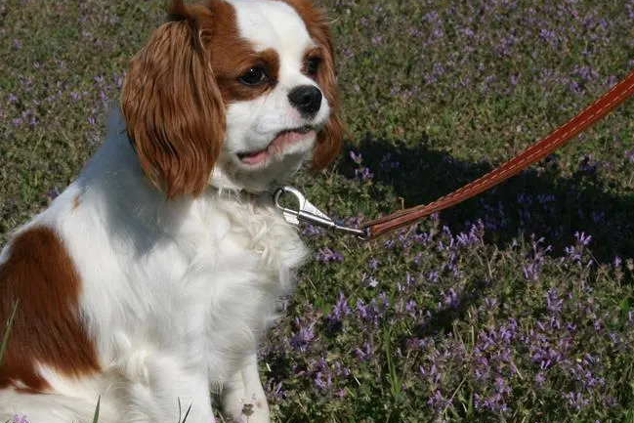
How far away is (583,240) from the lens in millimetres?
4795

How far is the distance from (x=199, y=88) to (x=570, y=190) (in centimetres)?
310

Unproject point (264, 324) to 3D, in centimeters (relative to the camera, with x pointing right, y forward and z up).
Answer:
(-19, 374, -41)

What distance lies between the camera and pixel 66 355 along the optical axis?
350cm

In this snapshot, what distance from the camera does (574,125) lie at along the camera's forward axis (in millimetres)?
3678

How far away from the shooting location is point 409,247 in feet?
15.9

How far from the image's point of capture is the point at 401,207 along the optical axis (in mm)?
5647

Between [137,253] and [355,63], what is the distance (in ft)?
16.2

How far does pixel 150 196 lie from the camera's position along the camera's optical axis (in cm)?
342

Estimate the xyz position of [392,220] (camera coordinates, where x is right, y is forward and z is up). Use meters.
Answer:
(0.29, 4.00, -0.03)

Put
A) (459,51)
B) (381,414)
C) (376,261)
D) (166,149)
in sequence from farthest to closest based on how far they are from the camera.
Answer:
(459,51), (376,261), (381,414), (166,149)

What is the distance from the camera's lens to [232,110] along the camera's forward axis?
11.1 feet

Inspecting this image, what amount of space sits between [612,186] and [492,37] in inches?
116

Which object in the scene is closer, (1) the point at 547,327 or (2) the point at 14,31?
(1) the point at 547,327

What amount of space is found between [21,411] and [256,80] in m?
1.32

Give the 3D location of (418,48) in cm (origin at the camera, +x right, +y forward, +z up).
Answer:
(80, 829, 129)

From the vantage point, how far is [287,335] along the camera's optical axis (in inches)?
167

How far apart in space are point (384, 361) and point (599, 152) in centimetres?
304

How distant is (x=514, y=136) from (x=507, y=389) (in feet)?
10.6

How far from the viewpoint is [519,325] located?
13.9ft

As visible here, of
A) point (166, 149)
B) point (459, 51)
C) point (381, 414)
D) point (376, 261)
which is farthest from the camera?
point (459, 51)

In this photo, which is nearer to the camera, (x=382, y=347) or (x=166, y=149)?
(x=166, y=149)

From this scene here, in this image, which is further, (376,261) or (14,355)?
(376,261)
